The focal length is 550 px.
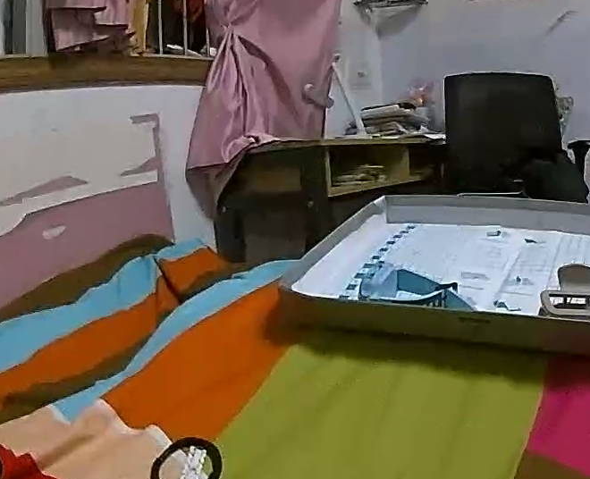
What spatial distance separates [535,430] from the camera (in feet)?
1.076

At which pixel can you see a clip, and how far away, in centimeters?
(579, 298), 36.8 centimeters

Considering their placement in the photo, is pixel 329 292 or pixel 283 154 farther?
pixel 283 154

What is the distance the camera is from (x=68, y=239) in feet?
3.970

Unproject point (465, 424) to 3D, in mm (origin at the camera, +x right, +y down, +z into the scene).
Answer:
(117, 127, 352)

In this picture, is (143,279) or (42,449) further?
(143,279)

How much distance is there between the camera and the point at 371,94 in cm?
245.0

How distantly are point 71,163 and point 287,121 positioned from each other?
2.801 ft

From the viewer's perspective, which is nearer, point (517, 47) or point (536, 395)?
point (536, 395)

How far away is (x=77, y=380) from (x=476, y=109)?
180.1 centimetres

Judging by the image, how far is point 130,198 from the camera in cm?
137.0

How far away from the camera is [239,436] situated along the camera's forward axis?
15.36 inches

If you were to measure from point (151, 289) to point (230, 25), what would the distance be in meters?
0.952

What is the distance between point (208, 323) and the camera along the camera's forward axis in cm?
53.8

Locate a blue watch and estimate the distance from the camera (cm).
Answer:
(414,289), 45.5 cm

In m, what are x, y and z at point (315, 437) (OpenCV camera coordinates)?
(0.012, 0.140, 0.374)

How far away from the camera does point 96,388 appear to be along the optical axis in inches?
22.04

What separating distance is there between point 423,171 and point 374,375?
163.8 cm

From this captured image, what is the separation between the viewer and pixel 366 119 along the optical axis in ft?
6.948

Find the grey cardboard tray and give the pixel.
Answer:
(481, 324)
